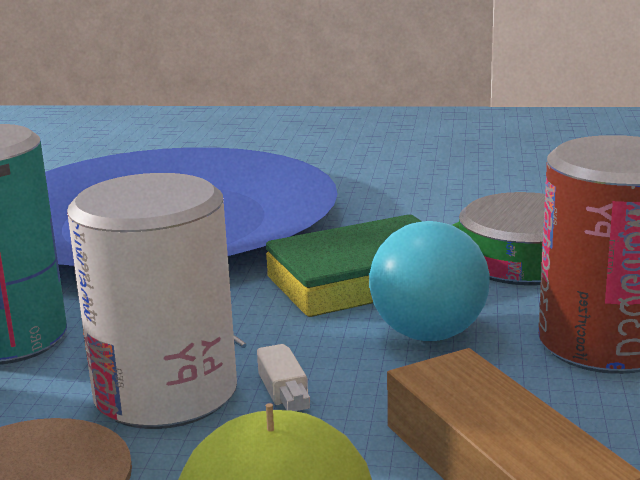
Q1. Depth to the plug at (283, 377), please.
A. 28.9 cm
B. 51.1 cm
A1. B

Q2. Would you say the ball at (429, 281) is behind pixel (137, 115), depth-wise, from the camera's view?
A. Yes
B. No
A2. B

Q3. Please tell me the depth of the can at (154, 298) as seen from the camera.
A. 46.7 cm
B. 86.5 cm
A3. A

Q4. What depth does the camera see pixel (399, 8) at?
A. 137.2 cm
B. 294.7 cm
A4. B

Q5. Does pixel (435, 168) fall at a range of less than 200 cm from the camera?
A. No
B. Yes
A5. B

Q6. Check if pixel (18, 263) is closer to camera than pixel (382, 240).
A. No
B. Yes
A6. B

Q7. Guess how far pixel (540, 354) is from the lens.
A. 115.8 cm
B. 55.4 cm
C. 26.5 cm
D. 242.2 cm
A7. B

